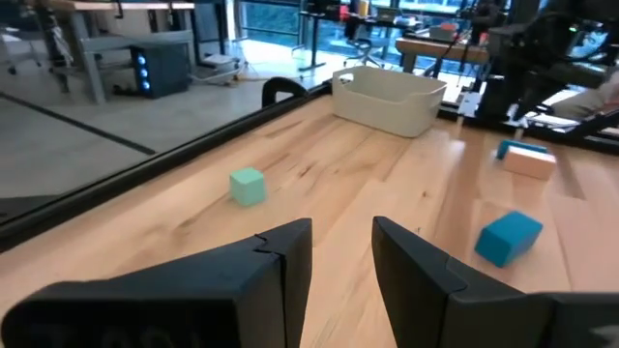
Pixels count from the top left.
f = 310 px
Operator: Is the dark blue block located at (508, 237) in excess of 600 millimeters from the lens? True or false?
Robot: False.
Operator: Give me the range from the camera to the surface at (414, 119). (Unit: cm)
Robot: 52.8 centimeters.
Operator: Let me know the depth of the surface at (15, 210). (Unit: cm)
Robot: 29.9 centimeters.
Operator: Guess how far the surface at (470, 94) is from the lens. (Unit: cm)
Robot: 72.6 centimeters.
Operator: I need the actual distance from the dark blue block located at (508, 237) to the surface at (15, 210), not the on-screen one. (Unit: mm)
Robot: 464 millimeters.
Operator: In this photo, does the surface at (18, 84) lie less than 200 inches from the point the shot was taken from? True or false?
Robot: True.
